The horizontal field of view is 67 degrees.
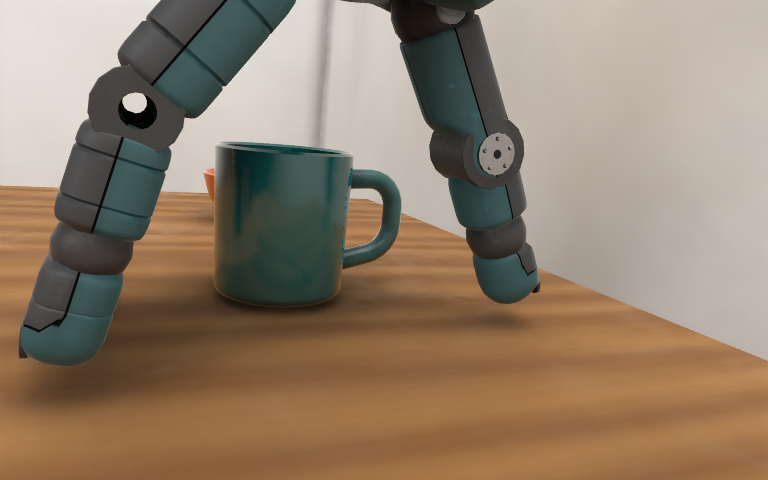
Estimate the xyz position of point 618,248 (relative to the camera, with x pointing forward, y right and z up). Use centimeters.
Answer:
(47.7, 19.2, -0.7)

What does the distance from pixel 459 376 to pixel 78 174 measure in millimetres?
147

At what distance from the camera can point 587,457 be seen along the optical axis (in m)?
0.174

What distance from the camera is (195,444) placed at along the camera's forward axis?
0.162 m

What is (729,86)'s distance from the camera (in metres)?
0.389

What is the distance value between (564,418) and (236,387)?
0.366 ft

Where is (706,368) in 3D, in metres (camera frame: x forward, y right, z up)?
(0.256, 0.141, -0.056)

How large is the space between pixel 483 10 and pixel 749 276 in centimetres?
42.2

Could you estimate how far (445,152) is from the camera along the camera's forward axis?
0.261 meters

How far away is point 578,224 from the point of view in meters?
0.520

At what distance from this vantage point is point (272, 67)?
117.5cm

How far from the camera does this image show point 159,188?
6.63 inches

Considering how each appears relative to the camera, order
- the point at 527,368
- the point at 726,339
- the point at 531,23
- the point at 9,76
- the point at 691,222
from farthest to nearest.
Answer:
the point at 9,76 → the point at 531,23 → the point at 691,222 → the point at 726,339 → the point at 527,368

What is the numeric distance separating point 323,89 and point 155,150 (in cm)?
109.5

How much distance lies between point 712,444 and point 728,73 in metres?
0.295

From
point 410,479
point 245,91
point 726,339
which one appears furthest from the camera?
point 245,91

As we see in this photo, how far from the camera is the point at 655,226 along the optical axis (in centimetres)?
44.4

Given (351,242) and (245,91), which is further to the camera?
(245,91)

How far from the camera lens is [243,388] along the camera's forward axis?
0.198 m

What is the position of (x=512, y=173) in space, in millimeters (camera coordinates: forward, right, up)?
(259, 57, 29)

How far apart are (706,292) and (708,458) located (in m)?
0.257

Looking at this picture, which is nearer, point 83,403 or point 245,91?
point 83,403

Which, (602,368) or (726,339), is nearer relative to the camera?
(602,368)
